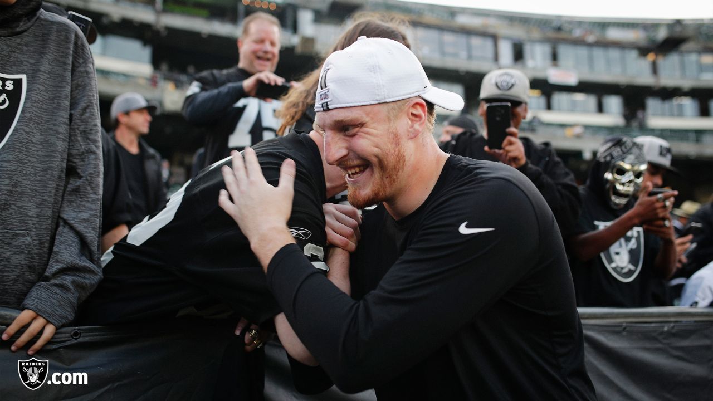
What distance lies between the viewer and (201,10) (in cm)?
3244

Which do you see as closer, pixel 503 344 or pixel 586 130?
pixel 503 344

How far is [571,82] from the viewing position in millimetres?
39438

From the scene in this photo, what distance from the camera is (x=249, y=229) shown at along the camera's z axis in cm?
165

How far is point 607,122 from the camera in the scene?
133 feet

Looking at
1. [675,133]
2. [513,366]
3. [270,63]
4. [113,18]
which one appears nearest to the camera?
[513,366]

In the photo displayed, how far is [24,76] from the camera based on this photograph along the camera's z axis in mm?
2135

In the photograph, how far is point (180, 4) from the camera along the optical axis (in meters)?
32.6

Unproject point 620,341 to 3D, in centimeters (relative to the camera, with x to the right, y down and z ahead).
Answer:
(157, 84, 309)

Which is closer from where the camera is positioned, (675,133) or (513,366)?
(513,366)

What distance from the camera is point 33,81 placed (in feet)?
7.01

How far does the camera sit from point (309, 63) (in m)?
33.3

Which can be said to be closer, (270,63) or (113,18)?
(270,63)

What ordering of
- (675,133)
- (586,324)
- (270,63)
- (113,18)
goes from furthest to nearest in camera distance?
(675,133), (113,18), (270,63), (586,324)

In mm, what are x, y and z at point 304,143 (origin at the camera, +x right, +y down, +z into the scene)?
(-212, -233, 2113)

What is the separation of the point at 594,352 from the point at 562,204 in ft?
3.26

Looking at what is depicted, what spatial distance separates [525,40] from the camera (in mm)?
41031

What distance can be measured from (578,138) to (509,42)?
10.3m

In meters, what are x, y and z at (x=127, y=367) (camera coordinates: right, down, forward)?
(-0.92, 0.68, 2.09)

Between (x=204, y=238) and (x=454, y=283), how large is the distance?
897 mm

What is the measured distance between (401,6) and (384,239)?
41.5m

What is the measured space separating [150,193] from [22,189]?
10.6 feet

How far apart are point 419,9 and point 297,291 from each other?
1702 inches
